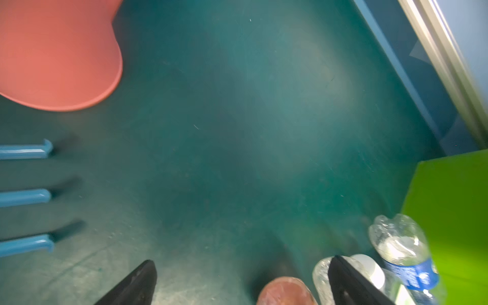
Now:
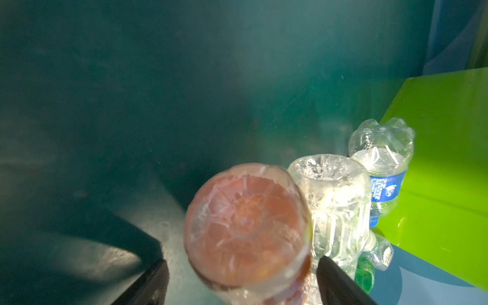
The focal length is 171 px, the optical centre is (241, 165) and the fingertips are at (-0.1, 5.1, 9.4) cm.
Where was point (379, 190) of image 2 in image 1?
[413, 278]
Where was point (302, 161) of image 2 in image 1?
[324, 262]
